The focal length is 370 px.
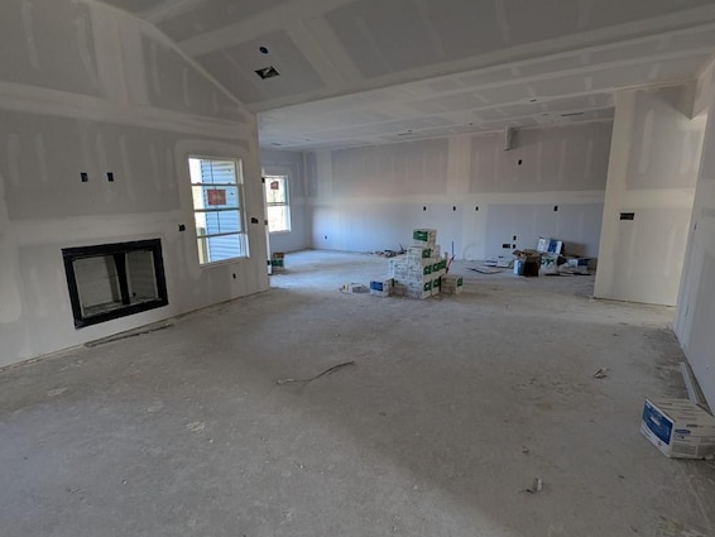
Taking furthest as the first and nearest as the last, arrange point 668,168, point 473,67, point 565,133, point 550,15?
point 565,133 > point 668,168 > point 473,67 > point 550,15

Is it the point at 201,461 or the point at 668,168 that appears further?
the point at 668,168

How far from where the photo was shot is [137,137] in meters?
4.11

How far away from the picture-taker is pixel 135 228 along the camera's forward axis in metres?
4.23

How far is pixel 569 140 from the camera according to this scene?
24.6ft

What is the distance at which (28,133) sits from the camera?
3.30 m

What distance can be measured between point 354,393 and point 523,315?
9.29 ft

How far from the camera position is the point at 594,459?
2.18 meters

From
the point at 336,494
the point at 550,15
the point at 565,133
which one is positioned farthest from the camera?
the point at 565,133

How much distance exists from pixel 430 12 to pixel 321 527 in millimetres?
3851

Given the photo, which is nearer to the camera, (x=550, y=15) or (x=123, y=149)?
(x=550, y=15)

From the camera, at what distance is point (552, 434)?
2.41 metres

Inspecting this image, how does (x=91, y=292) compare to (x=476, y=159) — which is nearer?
(x=91, y=292)

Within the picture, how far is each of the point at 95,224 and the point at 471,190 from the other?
24.1 ft

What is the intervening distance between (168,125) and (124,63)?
0.73m

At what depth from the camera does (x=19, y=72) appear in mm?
3208

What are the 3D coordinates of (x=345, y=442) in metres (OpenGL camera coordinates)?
(-0.08, -1.09, -2.30)

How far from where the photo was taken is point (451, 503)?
1.86 m

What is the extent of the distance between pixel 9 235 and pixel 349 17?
3697 mm

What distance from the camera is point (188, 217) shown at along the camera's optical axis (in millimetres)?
4796

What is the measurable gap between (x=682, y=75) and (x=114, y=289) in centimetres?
703

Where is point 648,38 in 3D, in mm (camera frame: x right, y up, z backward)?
(2418, 1913, -3248)

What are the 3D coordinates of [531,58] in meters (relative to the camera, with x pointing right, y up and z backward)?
(1.63, 1.97, -3.62)
